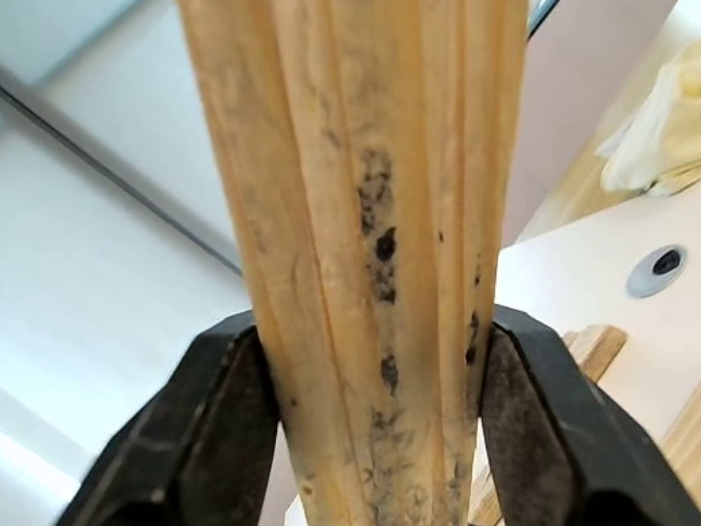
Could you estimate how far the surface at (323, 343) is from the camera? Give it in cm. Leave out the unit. 6.7
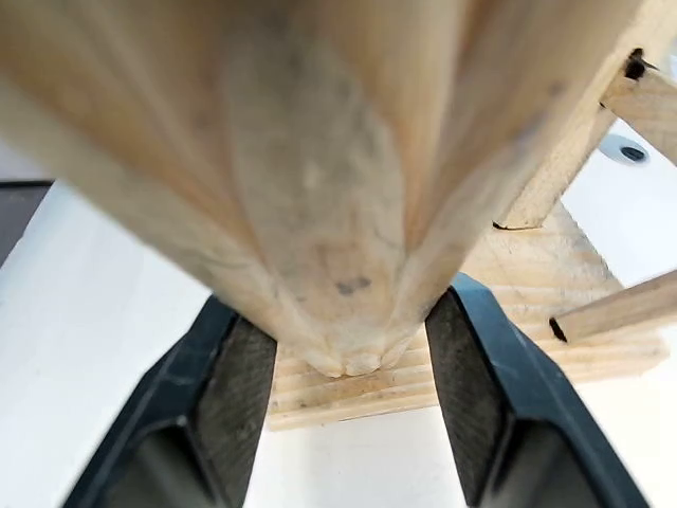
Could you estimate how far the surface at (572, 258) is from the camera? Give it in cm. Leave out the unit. 20.8
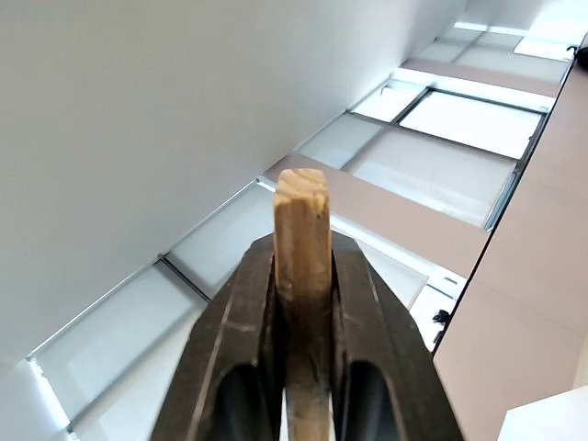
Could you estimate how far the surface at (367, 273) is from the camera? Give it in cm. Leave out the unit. 7.3
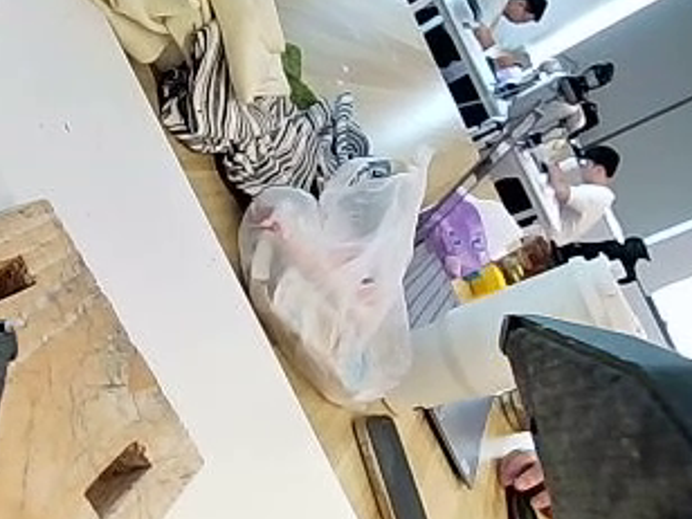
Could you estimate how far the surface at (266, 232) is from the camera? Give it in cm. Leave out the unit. 44.5
